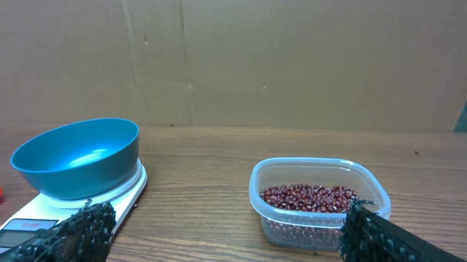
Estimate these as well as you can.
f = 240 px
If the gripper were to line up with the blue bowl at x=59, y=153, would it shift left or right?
The answer is left.
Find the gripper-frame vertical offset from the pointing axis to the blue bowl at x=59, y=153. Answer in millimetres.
It's 130mm down in the gripper's frame.
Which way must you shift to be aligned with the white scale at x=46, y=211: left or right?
From what I can see, left.
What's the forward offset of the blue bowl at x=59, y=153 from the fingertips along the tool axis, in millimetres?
Estimated 269mm.
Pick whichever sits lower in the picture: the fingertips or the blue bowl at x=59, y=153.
In the picture, the fingertips appear lower than the blue bowl at x=59, y=153.
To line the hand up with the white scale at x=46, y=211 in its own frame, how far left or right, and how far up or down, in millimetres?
Go 264mm to the left and 172mm down.
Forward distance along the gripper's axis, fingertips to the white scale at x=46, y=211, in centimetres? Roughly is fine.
The white scale at x=46, y=211 is 18cm ahead.
